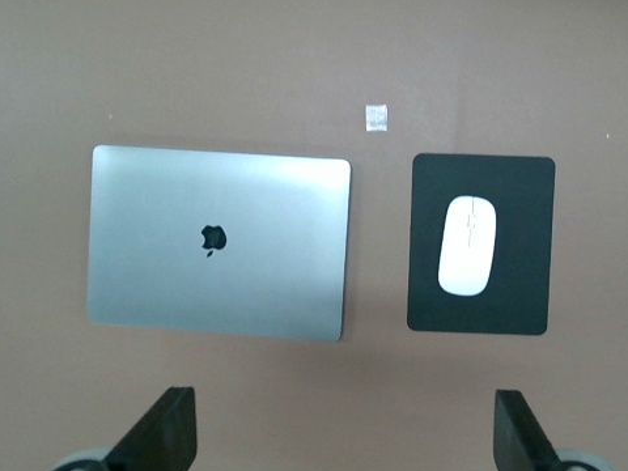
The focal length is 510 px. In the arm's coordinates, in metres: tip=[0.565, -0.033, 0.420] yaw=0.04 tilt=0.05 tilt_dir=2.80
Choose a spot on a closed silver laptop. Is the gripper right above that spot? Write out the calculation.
Closed silver laptop: pixel (257, 284)
Going straight down, the gripper lands at: (387, 237)
Error right in the picture ≈ -0.152 m
Error up in the picture ≈ -0.052 m
Picture right, in the arm's axes = (cos(yaw), sin(yaw)) = (cos(0.04), sin(0.04)) = (0.999, 0.040)
Picture up, in the arm's axes = (-sin(yaw), cos(yaw)) = (-0.040, 0.999)
Move = error right × picture right + error up × picture up = -0.152 × (0.999, 0.040) + (-0.052) × (-0.040, 0.999) = (-0.150, -0.058) m
Target = tip + move = (0.565, -0.033) + (-0.150, -0.058) = (0.415, -0.091) m
Length of the move = √((-0.150)² + (-0.058)²) = 0.161 m
Lined up (within 0.02 m)? 0.161 ≥ 0.02, so no
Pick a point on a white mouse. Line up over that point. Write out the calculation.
White mouse: pixel (469, 245)
Going straight down, the gripper lands at: (387, 237)
Error right in the picture ≈ 0.095 m
Error up in the picture ≈ -0.011 m
Picture right, in the arm's axes = (cos(yaw), sin(yaw)) = (cos(0.04), sin(0.04)) = (0.999, 0.040)
Picture up, in the arm's axes = (-sin(yaw), cos(yaw)) = (-0.040, 0.999)
Move = error right × picture right + error up × picture up = 0.095 × (0.999, 0.040) + (-0.011) × (-0.040, 0.999) = (0.095, -0.007) m
Target = tip + move = (0.565, -0.033) + (0.095, -0.007) = (0.660, -0.040) m
Length of the move = √(0.095² + (-0.007)²) = 0.095 m
Lined up already (within 0.02 m)? 0.095 ≥ 0.02, so no
